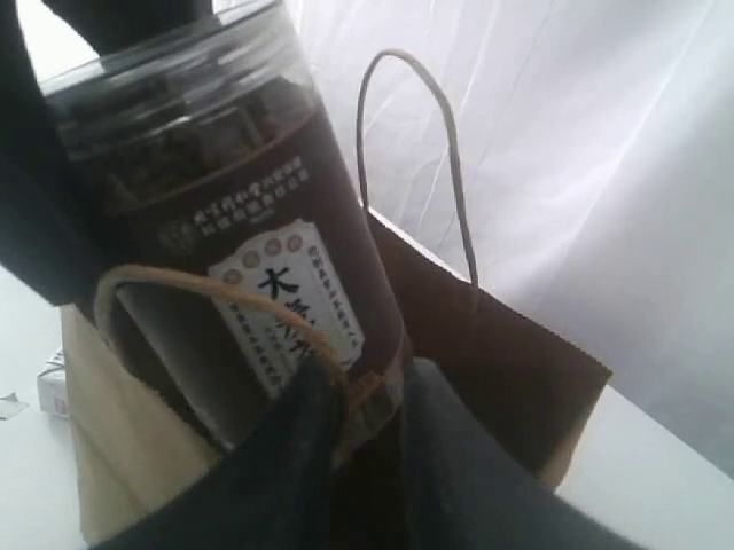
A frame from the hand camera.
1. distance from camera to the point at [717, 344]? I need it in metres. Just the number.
0.621
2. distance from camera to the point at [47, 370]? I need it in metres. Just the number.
0.430
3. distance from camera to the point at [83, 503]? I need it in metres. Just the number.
0.362
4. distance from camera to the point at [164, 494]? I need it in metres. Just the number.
0.244
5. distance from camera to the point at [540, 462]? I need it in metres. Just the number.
0.242
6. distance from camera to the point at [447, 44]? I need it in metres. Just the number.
0.716
